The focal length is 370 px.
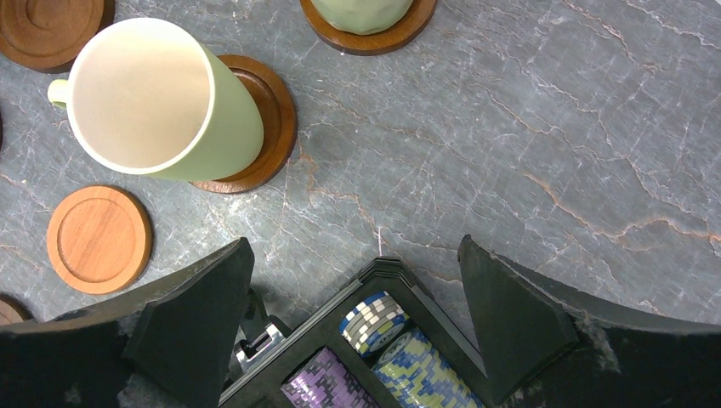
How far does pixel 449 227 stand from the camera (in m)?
0.279

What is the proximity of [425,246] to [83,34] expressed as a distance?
329 mm

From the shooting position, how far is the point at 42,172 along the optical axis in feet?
1.028

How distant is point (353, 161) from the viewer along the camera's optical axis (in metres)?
0.288

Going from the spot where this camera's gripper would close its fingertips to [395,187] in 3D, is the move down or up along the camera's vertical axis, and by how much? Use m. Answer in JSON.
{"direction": "up", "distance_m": 0.031}

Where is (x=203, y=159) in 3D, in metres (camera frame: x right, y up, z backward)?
(-0.086, 0.025, -0.203)

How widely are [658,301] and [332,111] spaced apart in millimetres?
279

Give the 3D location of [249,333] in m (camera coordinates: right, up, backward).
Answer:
(-0.075, -0.088, -0.251)

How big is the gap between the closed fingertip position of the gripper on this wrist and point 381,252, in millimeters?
137

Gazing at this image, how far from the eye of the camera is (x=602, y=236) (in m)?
0.269

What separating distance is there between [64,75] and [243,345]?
0.280 m

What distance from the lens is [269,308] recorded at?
291 millimetres

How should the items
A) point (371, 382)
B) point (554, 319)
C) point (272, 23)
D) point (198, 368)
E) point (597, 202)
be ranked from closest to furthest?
point (554, 319) < point (198, 368) < point (371, 382) < point (597, 202) < point (272, 23)

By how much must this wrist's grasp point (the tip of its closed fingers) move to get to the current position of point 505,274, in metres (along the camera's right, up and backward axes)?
(0.043, -0.003, 0.046)

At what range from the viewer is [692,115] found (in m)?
0.265

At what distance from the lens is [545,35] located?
0.277m

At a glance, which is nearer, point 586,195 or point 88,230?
point 586,195

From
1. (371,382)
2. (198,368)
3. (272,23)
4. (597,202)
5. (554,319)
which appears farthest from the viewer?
(272,23)

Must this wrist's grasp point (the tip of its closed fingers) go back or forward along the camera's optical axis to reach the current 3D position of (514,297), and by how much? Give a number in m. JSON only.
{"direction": "back", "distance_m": 0.052}

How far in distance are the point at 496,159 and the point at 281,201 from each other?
169mm

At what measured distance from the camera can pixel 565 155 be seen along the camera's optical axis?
273 mm

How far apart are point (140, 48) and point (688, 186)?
37.3 centimetres

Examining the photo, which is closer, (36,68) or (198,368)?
(198,368)

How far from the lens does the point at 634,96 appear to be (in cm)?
27.0

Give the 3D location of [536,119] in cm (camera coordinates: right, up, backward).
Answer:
(13.4, 6.5, -27.6)

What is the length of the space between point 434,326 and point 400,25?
0.217 m

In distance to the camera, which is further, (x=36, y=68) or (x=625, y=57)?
(x=36, y=68)
